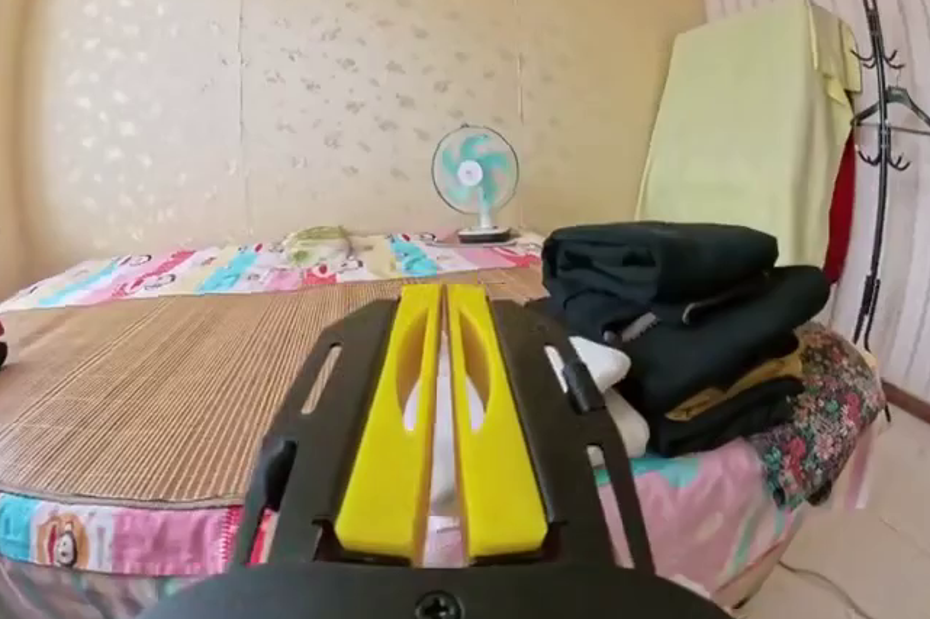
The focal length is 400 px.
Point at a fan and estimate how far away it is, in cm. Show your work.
Location: (472, 170)
Endpoints: (434, 184), (517, 184)
Span in the image = 517 - 434 = 83 px
Physical span ~ 37.3 cm
Distance from the camera = focal length * physical span / span in the image = 400 * 37.3 / 83 = 179.8 cm
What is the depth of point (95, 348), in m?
0.746
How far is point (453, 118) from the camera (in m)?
1.895
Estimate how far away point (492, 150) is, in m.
1.677
